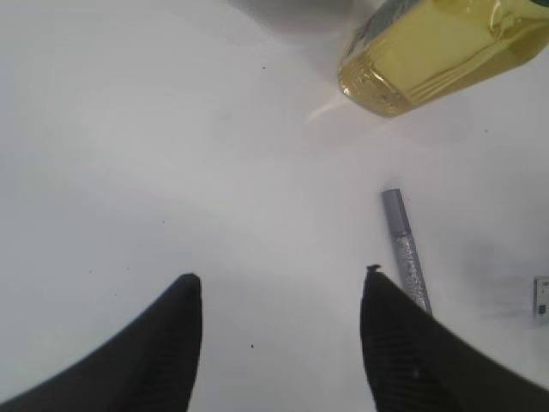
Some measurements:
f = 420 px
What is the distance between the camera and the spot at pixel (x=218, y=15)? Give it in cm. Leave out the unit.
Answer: 28.0
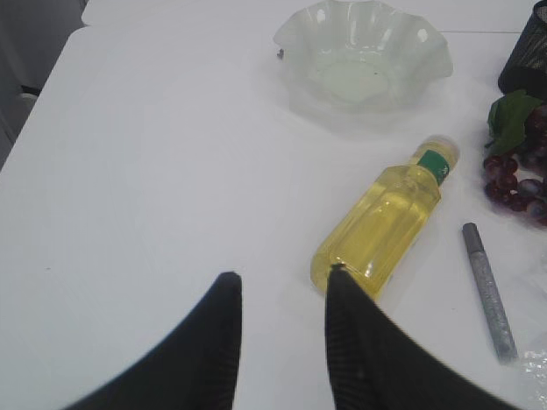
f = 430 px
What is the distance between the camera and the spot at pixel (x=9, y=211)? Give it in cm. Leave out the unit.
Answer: 42.9
